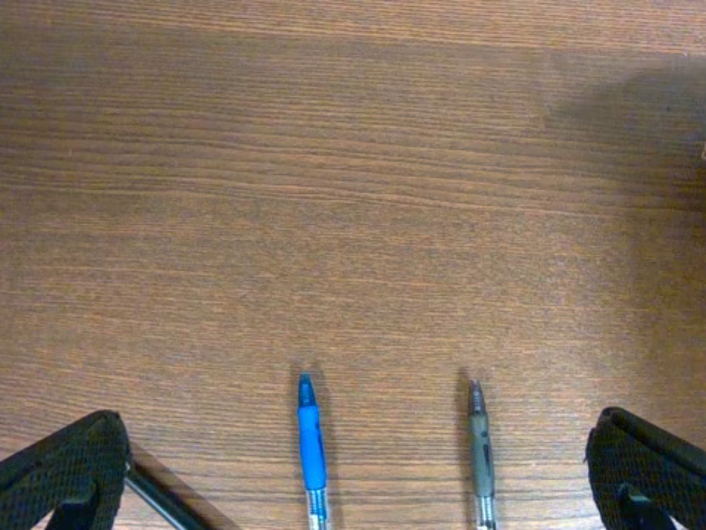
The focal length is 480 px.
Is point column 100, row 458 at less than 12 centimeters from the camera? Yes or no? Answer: Yes.
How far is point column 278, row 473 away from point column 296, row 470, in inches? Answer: ~0.4 inches.
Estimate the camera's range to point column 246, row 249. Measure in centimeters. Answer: ~27.3 centimeters.
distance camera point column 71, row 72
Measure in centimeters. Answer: ~29.7 centimeters.
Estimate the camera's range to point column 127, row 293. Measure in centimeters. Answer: ~27.1 centimeters.
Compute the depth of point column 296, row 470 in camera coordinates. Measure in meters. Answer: ~0.251 meters.
